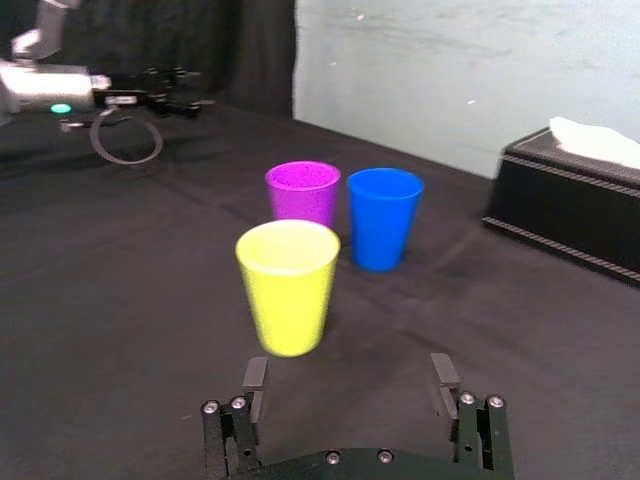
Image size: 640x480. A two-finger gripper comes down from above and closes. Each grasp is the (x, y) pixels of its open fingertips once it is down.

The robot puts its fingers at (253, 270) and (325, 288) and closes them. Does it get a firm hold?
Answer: No

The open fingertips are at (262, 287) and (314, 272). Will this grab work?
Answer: No

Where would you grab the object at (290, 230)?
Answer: [[225, 282], [352, 278]]

